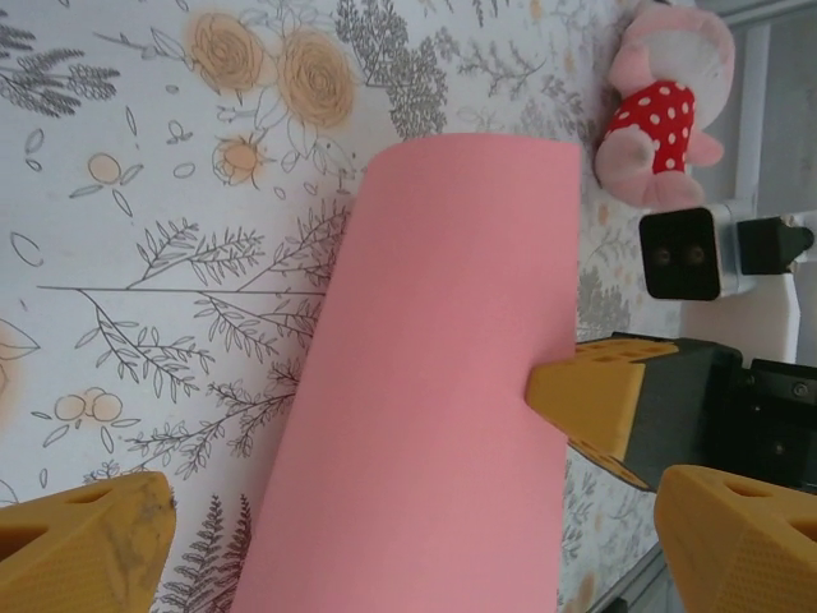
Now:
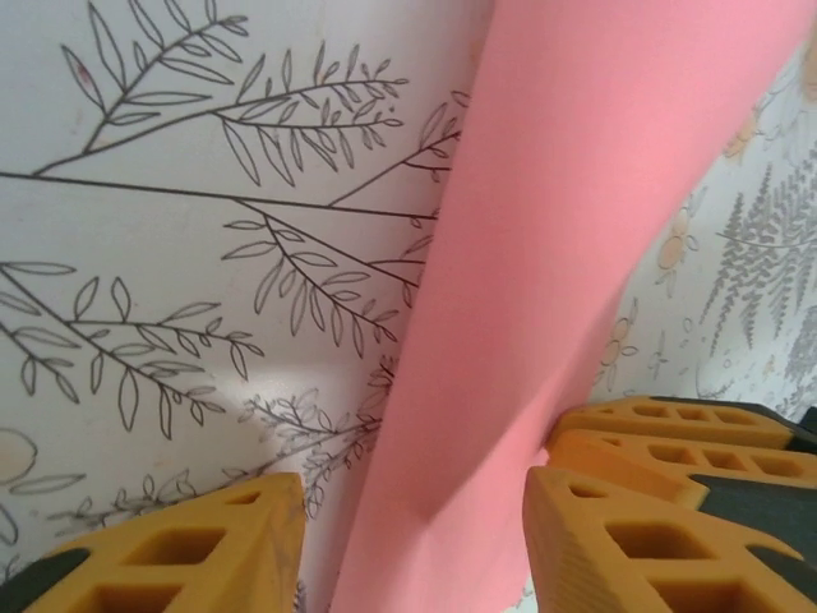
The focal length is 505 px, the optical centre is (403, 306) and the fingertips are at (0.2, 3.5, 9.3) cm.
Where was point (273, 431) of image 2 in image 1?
[223, 401]
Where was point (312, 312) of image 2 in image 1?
[235, 340]
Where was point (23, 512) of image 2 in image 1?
[115, 436]
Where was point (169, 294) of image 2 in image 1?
[173, 333]
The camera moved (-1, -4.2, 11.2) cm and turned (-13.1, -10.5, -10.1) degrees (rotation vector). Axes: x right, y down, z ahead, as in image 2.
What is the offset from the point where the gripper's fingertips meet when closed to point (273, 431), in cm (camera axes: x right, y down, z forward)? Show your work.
Match in image 1: (223, 401)
Lens distortion: small
With the camera's turn undone = (223, 401) rotated by (13.1, 10.5, 10.1) degrees = (320, 260)
Parallax in y = 260 - 431 = -171 px
Pixels from centre = 260 - 306 = -46 px
Depth = (focal length * move down - pixels from centre * move ahead) / parallax = (505 * (-4.2) - (-46) * 11.2) / (-171) = (-2121 - (-515.2)) / (-171) = -1605.8 / (-171) = 9.4 cm
Right of the camera = (x - centre x) * depth / focal length = (273 - 403) * 9.4 / 505 = -2.4 cm
Down from the camera = (y - centre y) * depth / focal length = (431 - 306) * 9.4 / 505 = 2.3 cm
Offset = (right, down, depth) - fingertips = (-2.4, 2.3, 9.4) - (0.2, 3.5, 9.3) = (-2.6, -1.2, 0.1) cm
Between the fingers? maybe
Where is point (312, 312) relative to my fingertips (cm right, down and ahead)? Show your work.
Match in image 1: (235, 340)
Lens distortion: small
With the camera's turn undone = (235, 340) rotated by (13.1, 10.5, 10.1) degrees = (338, 204)
Parallax in y = 204 - 312 = -108 px
Pixels from centre = 204 - 306 = -102 px
Depth = (focal length * move down - pixels from centre * move ahead) / parallax = (505 * (-4.2) - (-102) * 11.2) / (-108) = (-2121 - (-1142.4)) / (-108) = -978.6 / (-108) = 9.1 cm
Right of the camera = (x - centre x) * depth / focal length = (312 - 403) * 9.1 / 505 = -1.6 cm
Down from the camera = (y - centre y) * depth / focal length = (312 - 306) * 9.1 / 505 = 0.1 cm
Offset = (right, down, depth) - fingertips = (-1.6, 0.1, 9.1) - (0.2, 3.5, 9.3) = (-1.8, -3.4, -0.2) cm
Between the fingers? no
